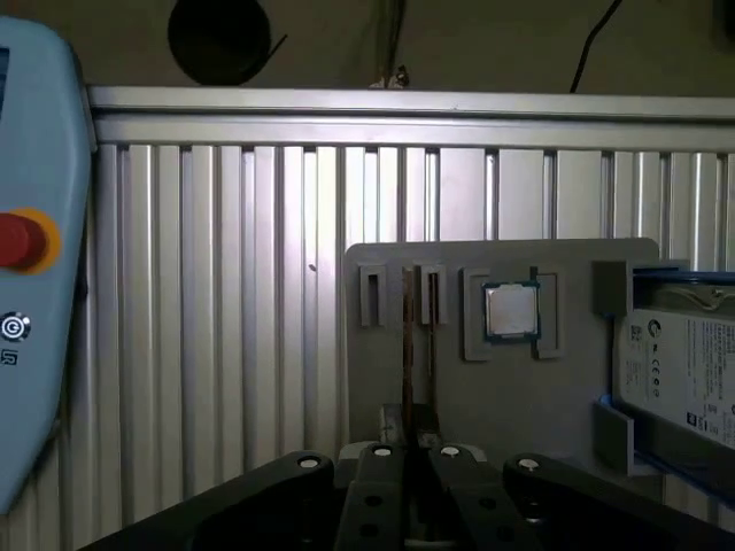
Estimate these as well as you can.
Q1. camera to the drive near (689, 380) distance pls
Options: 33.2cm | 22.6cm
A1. 22.6cm

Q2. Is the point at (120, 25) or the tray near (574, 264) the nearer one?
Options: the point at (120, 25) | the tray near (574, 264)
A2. the tray near (574, 264)

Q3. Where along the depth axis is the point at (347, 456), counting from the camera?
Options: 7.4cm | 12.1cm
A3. 12.1cm

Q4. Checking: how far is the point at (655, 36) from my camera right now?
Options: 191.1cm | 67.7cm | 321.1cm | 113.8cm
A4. 113.8cm

